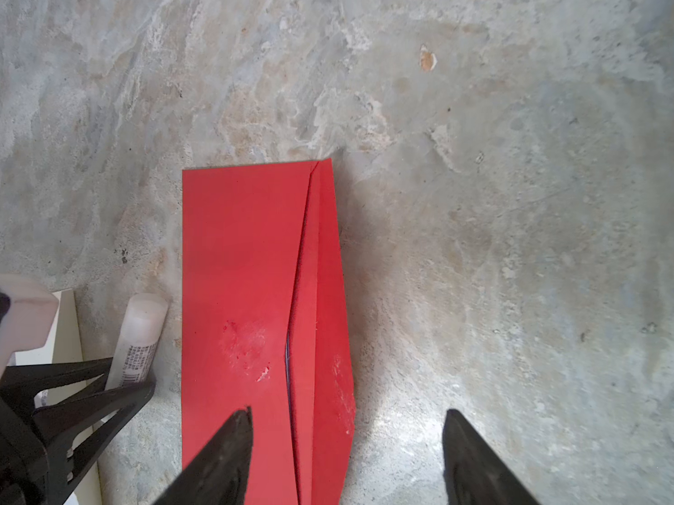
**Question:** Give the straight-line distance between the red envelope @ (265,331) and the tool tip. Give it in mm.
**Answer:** 112

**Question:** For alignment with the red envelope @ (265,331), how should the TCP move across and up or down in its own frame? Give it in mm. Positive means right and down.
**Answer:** [-45, 43]

